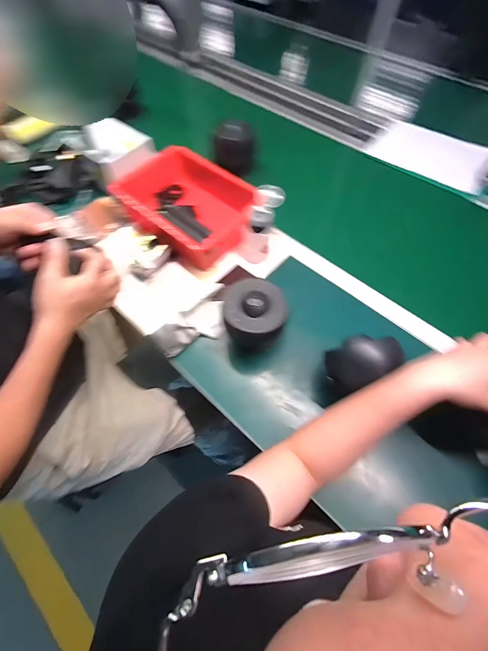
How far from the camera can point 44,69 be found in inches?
54.27

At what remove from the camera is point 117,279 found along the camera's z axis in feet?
1.482

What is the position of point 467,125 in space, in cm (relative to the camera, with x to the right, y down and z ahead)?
(83.9, -74.8, 106.9)

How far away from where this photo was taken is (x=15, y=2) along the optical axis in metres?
1.201

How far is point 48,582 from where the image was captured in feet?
3.151

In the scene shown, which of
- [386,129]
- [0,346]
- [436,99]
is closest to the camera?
[0,346]

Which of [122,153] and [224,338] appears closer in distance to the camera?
[224,338]

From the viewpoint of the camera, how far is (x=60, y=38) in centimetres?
135.4

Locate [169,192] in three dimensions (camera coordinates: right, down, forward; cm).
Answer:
(-18.7, -33.5, 71.8)

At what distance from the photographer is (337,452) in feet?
1.220

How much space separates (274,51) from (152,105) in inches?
29.53

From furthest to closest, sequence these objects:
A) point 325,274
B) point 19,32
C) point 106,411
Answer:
point 19,32
point 325,274
point 106,411

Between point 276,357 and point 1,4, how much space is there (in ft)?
6.060

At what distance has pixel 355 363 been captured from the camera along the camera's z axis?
0.418 m

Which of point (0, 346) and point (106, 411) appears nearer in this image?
point (0, 346)

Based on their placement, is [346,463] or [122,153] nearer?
[346,463]

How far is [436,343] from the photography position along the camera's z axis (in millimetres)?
529

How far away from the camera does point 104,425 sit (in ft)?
1.700

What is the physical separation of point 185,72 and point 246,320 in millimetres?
1201

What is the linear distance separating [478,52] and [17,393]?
214.6 cm

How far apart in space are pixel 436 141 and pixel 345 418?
0.873m

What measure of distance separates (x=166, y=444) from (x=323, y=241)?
847 millimetres

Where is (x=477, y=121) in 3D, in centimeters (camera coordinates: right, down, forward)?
(85.8, -74.9, 104.5)
